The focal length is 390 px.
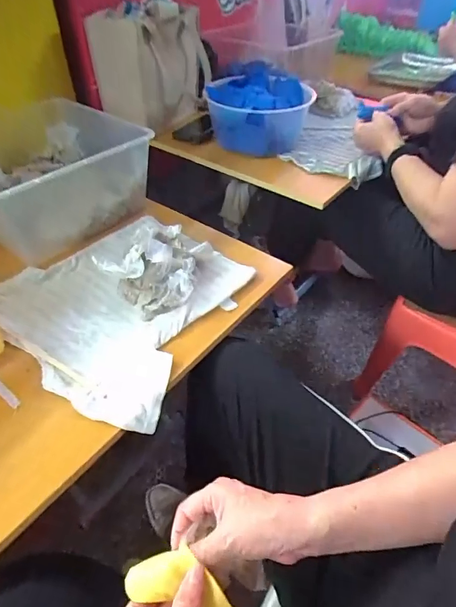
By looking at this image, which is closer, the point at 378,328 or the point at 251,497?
the point at 251,497

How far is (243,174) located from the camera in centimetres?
75.8

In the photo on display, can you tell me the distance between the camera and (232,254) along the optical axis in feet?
2.19

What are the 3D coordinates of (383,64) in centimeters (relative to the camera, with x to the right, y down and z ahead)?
(62.6, -96.6, 155.6)

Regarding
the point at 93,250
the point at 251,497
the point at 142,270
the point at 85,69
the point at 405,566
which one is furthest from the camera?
the point at 85,69

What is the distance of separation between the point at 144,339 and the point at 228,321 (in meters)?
0.12

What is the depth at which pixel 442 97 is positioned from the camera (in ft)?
4.02

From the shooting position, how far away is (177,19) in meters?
0.82

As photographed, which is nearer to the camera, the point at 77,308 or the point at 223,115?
the point at 77,308

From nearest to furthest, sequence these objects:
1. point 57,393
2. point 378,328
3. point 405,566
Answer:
point 405,566 → point 57,393 → point 378,328

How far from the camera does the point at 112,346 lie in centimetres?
49.9

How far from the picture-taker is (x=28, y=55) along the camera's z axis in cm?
82.6

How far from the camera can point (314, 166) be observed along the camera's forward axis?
76.9 centimetres

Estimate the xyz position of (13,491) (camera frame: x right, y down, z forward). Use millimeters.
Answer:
(-216, 189, 389)

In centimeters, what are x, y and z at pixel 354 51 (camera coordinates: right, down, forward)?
(49.5, -99.1, 151.5)

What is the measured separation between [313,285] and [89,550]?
2.973 feet

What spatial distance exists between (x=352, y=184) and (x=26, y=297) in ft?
2.00

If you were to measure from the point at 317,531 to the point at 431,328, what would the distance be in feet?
1.91

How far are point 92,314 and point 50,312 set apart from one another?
0.06 m

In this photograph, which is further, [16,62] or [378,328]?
[378,328]

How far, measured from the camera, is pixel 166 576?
12.44 inches

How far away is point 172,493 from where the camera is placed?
0.81m

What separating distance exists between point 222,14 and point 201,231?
35.51 inches
